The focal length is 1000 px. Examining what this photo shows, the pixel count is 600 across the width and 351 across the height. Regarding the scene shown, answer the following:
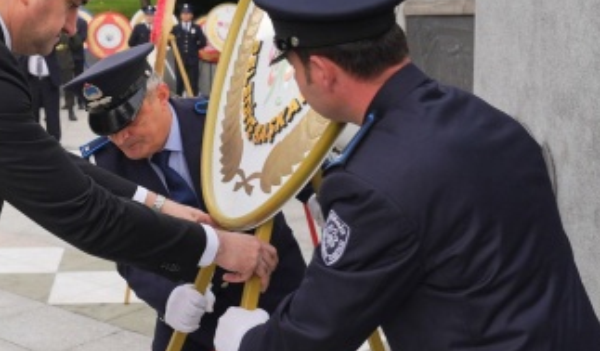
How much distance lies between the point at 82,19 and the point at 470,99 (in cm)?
1815

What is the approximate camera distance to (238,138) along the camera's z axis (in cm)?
289

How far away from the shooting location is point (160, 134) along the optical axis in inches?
125

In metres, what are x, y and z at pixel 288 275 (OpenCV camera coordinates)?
(-0.04, 0.33, 3.29)

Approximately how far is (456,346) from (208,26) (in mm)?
16232

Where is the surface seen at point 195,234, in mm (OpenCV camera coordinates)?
(-265, 152, 2553)

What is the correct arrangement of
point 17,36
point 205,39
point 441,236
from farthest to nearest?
point 205,39 → point 17,36 → point 441,236

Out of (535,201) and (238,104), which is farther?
(238,104)

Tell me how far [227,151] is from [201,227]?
408 millimetres

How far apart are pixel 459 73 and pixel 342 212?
481 centimetres

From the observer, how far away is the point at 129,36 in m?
18.7

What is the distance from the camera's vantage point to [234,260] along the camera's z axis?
2620 mm

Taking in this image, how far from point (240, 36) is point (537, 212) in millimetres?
1484

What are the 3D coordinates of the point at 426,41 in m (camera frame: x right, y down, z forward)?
(0.87, -0.93, 7.03)

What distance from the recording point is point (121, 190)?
3.07 metres

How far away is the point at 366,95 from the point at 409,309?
0.43 m

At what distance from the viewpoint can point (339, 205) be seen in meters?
1.90

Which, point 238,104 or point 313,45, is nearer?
point 313,45

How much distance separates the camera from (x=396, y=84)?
2.00 meters

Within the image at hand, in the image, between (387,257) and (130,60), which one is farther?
(130,60)

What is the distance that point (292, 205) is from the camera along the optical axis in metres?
9.94

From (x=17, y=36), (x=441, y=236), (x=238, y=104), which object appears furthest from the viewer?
(x=238, y=104)

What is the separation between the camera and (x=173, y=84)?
1856cm
